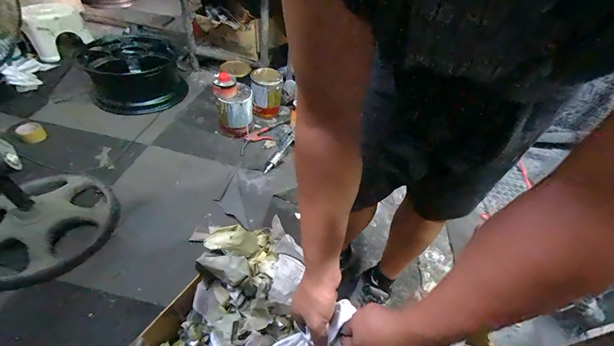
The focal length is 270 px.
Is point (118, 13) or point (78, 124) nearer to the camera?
point (78, 124)

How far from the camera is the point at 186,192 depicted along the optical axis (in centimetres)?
115.8

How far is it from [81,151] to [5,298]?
618 mm

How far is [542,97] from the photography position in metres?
0.34

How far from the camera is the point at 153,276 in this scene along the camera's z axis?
2.824 feet

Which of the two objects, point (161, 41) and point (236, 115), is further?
point (161, 41)

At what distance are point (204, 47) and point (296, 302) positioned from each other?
5.834ft

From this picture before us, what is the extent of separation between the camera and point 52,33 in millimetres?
1473

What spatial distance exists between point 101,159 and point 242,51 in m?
0.91

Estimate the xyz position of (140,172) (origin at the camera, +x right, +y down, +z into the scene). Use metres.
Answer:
(-0.698, -0.003, 1.129)

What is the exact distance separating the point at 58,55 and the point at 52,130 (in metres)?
0.74

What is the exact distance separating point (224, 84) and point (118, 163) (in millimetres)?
564

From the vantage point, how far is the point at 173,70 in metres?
1.54

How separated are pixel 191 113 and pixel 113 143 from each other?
0.40 metres

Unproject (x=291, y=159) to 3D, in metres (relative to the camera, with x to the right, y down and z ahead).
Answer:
(-0.075, -0.066, 1.293)

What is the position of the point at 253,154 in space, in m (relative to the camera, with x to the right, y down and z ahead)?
(-0.251, -0.087, 1.264)

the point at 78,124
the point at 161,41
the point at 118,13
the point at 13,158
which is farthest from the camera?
the point at 118,13

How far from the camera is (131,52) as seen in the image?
4.440ft

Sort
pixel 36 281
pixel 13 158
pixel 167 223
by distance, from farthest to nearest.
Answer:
pixel 167 223 > pixel 36 281 > pixel 13 158

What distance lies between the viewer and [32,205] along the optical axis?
0.86m

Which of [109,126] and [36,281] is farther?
[109,126]

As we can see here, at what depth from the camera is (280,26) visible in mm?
1498

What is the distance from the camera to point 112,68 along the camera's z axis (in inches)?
48.50
